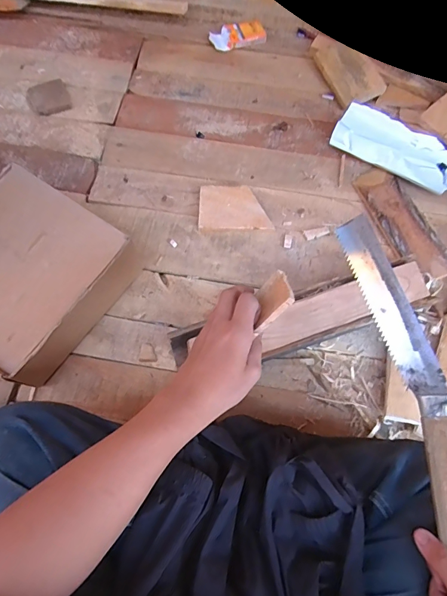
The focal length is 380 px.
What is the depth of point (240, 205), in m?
0.69
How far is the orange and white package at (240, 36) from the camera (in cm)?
86.7
